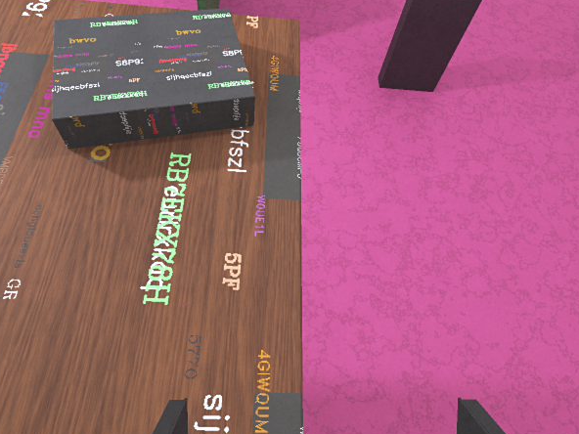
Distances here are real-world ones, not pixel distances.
As the crow flies, the point at (x=379, y=85) to the point at (x=257, y=74) is 4.8 ft.
From where the picture was taken, the point at (x=553, y=295) is about 4.8 ft away.
The real-world distance between the box @ (x=148, y=76) and the point at (x=425, y=354) is approximately 3.9 ft.
The distance separating the point at (x=421, y=100) and the point at (x=354, y=122) is roughly 1.2 ft.
In camera coordinates, the box @ (x=148, y=76) has a depth of 1.5 ft.
